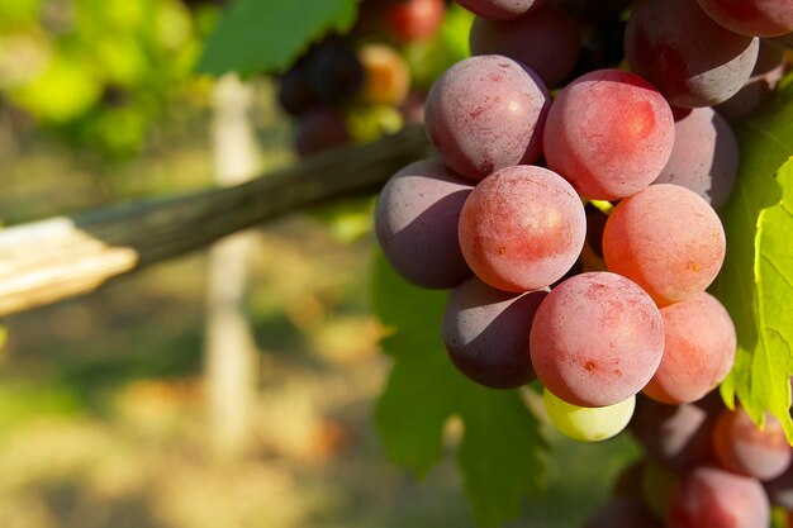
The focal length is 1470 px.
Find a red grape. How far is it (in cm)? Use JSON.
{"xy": [608, 134], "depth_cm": 21.6}
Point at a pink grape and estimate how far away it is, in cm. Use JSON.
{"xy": [596, 339], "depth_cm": 20.7}
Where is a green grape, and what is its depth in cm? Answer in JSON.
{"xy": [588, 418], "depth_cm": 23.3}
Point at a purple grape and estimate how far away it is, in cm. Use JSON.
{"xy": [487, 115], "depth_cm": 22.1}
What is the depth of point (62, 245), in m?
0.282
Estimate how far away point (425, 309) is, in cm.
30.5
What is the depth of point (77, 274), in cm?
28.1
